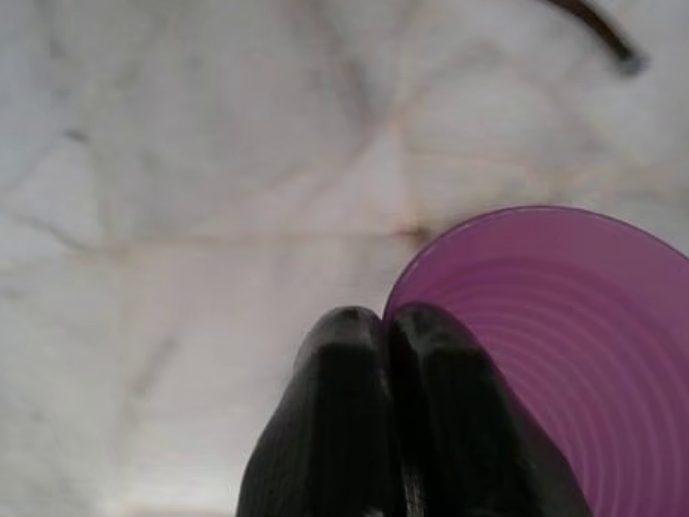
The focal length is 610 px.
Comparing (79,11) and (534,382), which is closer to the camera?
(534,382)

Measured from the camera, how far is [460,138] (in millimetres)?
728

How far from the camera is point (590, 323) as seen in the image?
0.133 meters

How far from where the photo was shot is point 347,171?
747mm

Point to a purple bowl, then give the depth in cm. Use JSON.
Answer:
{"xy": [617, 419], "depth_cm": 12.8}

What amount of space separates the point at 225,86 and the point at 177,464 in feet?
1.575

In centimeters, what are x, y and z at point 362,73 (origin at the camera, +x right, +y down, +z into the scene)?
(2.3, -23.4, 77.5)

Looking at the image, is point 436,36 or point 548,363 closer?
point 548,363

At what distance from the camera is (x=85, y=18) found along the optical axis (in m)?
0.831

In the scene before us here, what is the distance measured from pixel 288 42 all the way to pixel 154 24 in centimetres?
18.5

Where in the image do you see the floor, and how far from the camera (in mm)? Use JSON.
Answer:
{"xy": [85, 225], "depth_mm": 789}

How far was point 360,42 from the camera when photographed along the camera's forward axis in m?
0.784

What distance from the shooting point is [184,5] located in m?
0.819

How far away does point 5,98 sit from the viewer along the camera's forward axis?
828 millimetres

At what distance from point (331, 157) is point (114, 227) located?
296mm

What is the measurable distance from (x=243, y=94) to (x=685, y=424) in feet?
2.431

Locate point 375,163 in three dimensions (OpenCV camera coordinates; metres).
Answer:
(0.038, -0.114, 0.742)

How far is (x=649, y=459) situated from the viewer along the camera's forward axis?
12.4cm
